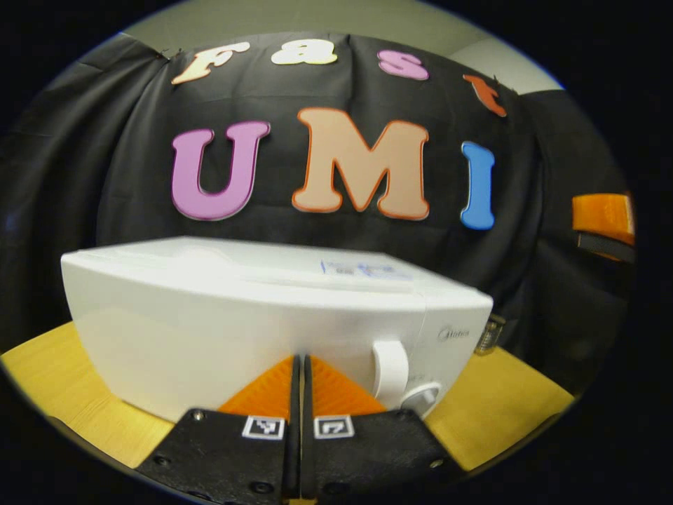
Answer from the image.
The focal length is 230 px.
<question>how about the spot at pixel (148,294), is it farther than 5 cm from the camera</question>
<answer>yes</answer>
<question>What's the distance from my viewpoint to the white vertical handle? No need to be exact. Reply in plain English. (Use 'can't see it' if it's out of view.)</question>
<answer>Depth: 12 cm.</answer>
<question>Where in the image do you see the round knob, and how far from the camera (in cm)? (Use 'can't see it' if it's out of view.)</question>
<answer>(422,398), 14 cm</answer>
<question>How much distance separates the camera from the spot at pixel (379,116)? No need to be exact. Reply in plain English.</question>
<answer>48 cm or so.</answer>
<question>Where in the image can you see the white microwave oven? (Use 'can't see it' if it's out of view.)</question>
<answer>(245,330)</answer>
